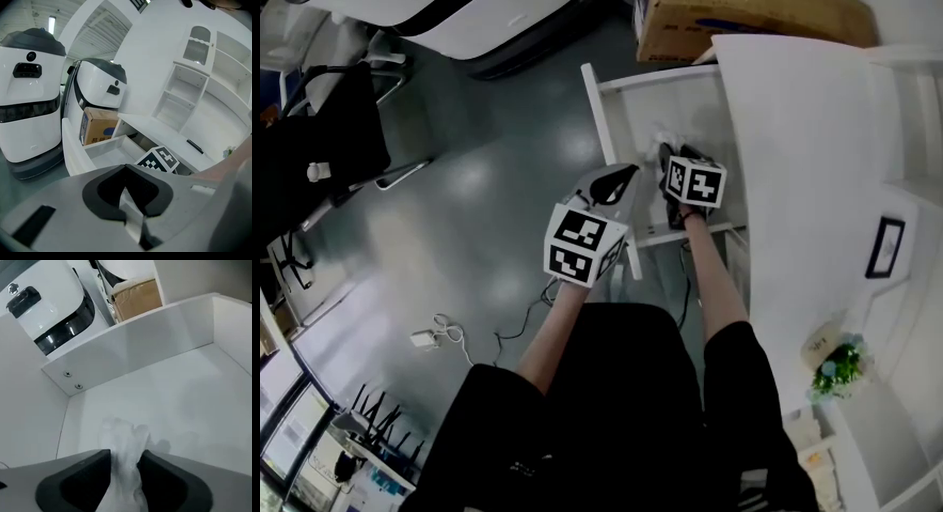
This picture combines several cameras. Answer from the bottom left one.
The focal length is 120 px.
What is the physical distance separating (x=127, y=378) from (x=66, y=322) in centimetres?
50.0

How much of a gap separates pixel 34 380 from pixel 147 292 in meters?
0.274

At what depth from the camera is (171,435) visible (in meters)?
0.120

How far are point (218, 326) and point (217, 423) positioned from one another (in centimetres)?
14.2

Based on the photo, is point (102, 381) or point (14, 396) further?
point (102, 381)

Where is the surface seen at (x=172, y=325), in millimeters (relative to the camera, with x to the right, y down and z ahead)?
(65, -85, 155)

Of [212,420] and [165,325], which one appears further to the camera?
[165,325]

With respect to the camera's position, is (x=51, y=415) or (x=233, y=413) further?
(x=51, y=415)

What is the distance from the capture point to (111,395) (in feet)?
0.609

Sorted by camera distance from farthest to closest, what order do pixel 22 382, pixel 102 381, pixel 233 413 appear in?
pixel 102 381 > pixel 22 382 > pixel 233 413

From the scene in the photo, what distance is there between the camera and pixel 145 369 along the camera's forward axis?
19.3cm

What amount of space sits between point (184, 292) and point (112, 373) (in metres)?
0.166

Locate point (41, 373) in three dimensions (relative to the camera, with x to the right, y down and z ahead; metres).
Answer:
(-0.134, -0.021, 0.173)

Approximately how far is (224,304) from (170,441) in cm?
18.5

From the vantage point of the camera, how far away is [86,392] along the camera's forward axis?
0.691 ft

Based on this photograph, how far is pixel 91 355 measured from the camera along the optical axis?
173 millimetres

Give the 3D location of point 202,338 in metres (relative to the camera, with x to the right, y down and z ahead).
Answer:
(0.122, -0.077, 0.170)

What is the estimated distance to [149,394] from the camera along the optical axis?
16.2cm

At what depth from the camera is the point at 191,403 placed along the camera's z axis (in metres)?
0.133

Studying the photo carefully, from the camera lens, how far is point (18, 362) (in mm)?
137

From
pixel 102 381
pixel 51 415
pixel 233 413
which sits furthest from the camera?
pixel 102 381

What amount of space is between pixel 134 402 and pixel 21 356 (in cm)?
17.6

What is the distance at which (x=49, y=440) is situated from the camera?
14.5 centimetres
